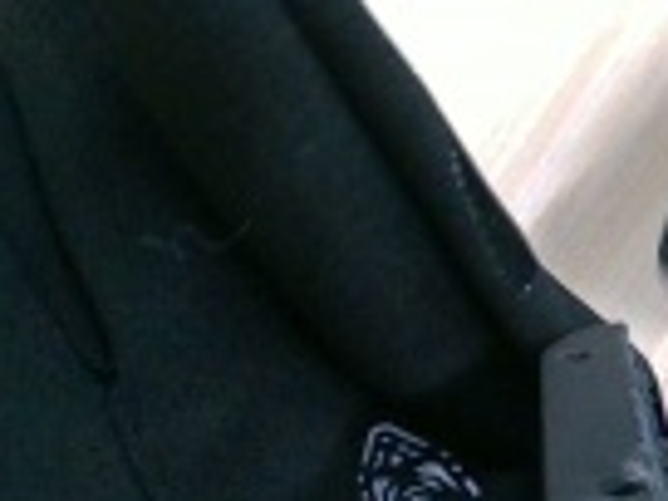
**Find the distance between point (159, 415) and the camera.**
5.4 inches, roughly.

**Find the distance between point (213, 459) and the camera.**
5.4 inches, roughly.

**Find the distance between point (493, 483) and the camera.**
6.0 inches, roughly.

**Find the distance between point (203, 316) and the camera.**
5.9 inches, roughly.

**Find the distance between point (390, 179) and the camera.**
5.5 inches, roughly.

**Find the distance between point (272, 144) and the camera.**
5.3 inches, roughly.

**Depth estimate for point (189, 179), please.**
The depth is 6.1 inches.

